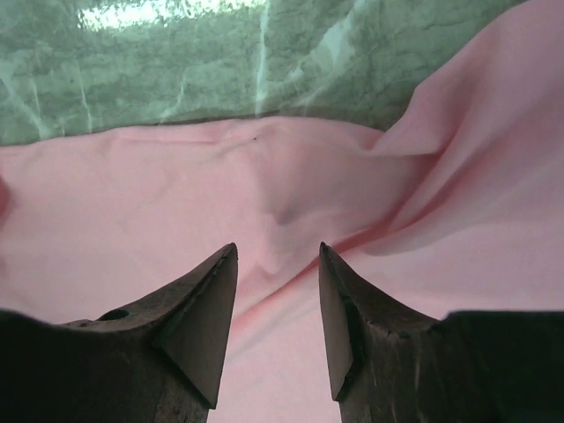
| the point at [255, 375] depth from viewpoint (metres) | 0.244 |
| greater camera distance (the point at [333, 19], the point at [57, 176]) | point at [57, 176] |
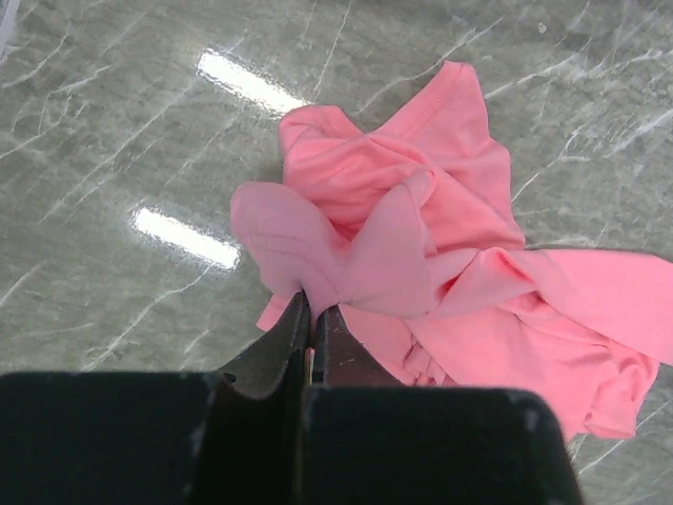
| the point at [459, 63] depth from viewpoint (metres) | 0.283 |
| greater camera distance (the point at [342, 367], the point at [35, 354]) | point at [35, 354] |
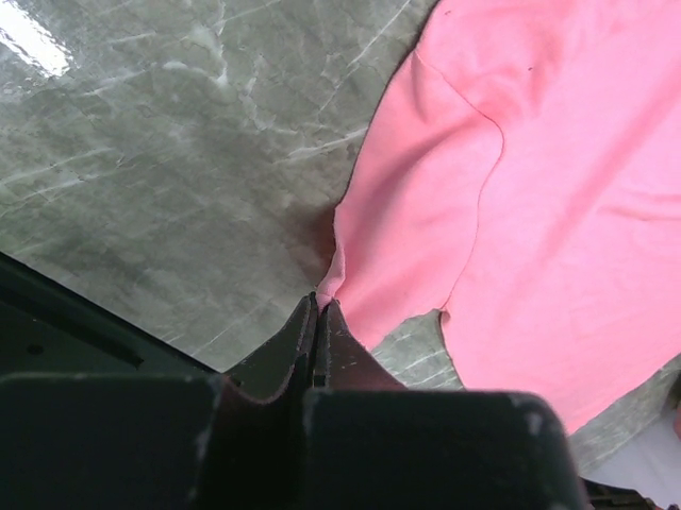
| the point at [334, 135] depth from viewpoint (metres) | 0.203 |
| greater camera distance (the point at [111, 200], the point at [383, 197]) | point at [383, 197] |
